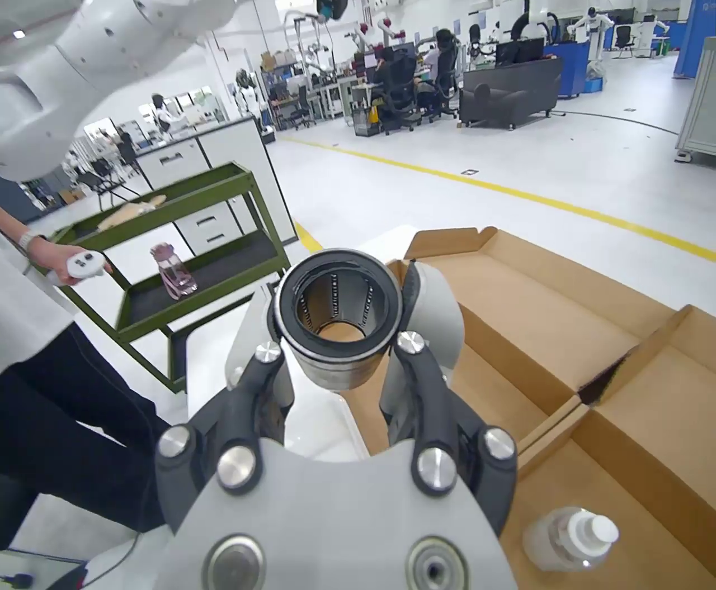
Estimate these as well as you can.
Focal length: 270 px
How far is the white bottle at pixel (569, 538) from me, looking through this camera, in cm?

15.0

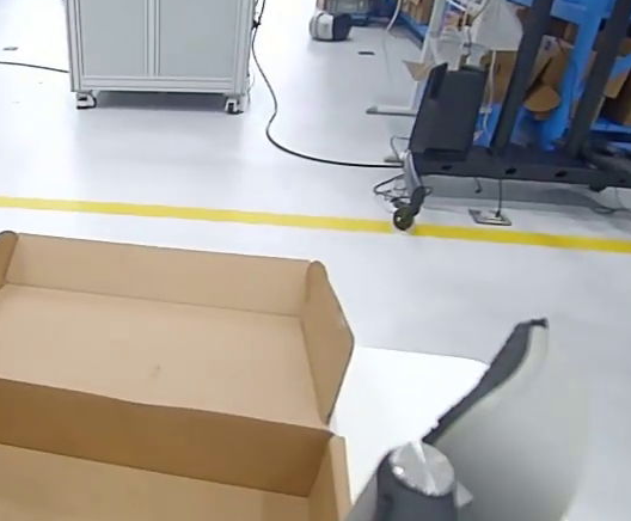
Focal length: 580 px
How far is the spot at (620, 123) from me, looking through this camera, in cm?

262.6

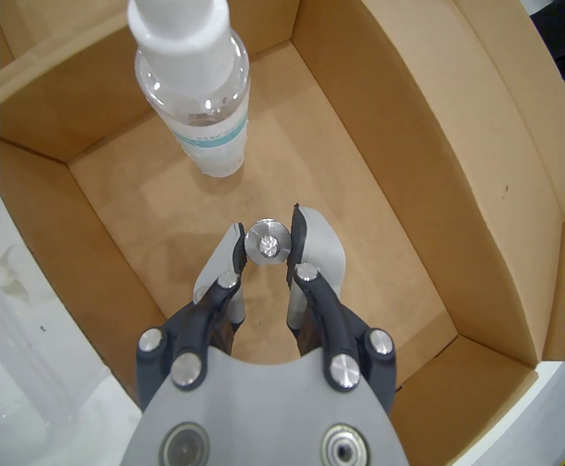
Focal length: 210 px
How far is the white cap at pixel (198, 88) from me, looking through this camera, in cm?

6.5

